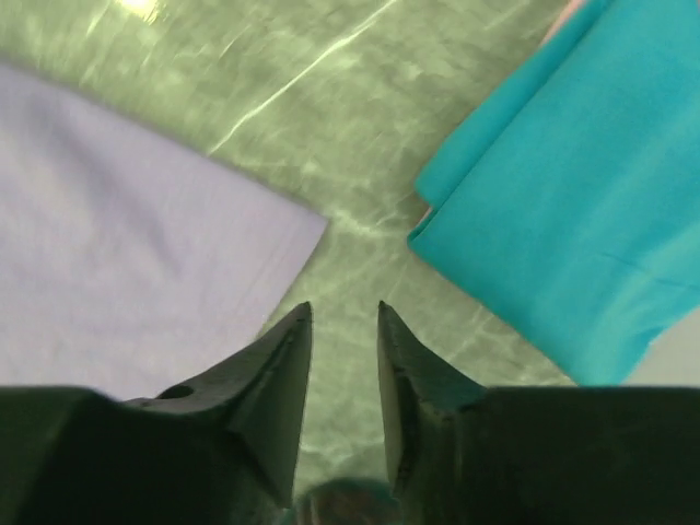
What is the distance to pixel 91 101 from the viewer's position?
0.676ft

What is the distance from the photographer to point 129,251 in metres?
0.239

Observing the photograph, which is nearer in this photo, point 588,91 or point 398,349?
point 398,349

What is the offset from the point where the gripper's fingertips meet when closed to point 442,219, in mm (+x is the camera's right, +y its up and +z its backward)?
(52, 42, -92)

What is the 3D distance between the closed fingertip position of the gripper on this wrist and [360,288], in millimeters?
139

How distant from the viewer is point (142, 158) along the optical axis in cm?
22.1

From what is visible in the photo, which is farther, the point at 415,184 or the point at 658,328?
the point at 658,328

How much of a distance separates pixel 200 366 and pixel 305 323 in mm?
172

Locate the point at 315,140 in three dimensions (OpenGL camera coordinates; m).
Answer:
(-0.024, 0.068, -0.243)

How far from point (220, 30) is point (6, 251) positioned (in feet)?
0.523

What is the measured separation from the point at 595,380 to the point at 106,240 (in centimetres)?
34.4

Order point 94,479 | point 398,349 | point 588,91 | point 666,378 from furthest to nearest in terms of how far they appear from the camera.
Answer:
point 666,378
point 588,91
point 398,349
point 94,479

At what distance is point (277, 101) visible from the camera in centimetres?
23.0

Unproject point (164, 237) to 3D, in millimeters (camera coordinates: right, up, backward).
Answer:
(-109, 13, -240)

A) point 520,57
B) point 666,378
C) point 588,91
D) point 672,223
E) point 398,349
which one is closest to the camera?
point 398,349

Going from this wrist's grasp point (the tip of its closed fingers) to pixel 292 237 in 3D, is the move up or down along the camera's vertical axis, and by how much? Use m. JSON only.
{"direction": "up", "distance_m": 0.032}

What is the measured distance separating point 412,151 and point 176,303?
0.555ft

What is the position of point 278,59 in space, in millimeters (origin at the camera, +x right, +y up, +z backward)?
(-42, 104, -222)

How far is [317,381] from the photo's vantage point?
0.309 meters

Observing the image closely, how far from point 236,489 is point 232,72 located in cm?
20.7

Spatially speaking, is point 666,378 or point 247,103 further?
point 666,378

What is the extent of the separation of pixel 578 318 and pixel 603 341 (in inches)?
1.68

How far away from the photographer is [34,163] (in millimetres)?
211

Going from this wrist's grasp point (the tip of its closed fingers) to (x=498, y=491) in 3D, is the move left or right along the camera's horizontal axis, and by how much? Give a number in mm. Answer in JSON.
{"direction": "right", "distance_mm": 16}

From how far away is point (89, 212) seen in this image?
0.740ft

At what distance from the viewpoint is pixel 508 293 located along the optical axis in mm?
263

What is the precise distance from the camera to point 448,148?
242 millimetres
